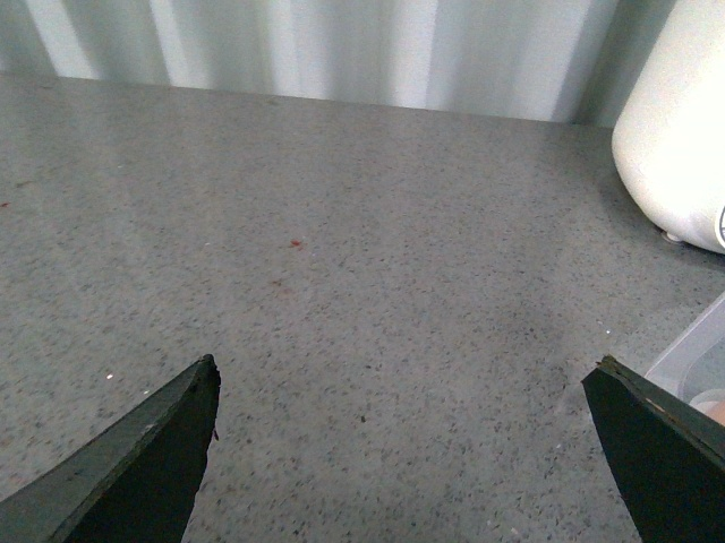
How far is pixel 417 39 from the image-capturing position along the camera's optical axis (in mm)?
508

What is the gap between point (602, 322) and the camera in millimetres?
295

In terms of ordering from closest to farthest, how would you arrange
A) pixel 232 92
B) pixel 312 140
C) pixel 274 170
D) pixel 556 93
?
pixel 274 170 → pixel 312 140 → pixel 556 93 → pixel 232 92

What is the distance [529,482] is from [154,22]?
59.8cm

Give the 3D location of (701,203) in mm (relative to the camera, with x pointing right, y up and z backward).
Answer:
(236, 53, -311)

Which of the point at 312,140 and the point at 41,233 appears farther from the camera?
the point at 312,140

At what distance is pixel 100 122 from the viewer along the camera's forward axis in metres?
0.499

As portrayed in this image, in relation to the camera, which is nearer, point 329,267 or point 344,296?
point 344,296

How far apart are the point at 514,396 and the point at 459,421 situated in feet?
0.122

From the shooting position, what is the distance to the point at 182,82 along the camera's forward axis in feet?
1.875

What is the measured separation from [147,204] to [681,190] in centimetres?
41.6

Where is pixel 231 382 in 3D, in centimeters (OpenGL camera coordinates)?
(-7.2, -5.8, -24.9)

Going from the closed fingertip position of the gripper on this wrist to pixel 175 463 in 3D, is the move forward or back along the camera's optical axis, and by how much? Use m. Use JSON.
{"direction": "back", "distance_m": 0.021}

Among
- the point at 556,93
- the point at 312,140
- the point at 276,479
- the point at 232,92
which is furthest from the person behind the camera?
the point at 232,92

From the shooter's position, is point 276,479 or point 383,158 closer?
point 276,479

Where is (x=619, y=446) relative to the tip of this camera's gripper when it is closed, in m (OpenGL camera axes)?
(0.042, -0.012, 0.013)

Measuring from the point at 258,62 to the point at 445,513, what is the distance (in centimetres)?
53.0

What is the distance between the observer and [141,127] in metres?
0.494

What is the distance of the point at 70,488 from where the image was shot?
62 mm

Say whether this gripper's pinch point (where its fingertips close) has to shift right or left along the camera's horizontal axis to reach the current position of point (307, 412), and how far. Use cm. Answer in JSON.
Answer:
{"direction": "left", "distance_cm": 3.7}

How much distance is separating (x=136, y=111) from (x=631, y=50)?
56.3cm

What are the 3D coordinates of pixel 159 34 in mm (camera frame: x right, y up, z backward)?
(-241, 291, -533)

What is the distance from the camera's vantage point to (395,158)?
0.461m

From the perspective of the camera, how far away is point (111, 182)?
405mm

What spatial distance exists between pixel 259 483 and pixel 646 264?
31.6cm

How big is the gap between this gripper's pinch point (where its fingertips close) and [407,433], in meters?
0.141

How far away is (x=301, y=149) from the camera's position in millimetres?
468
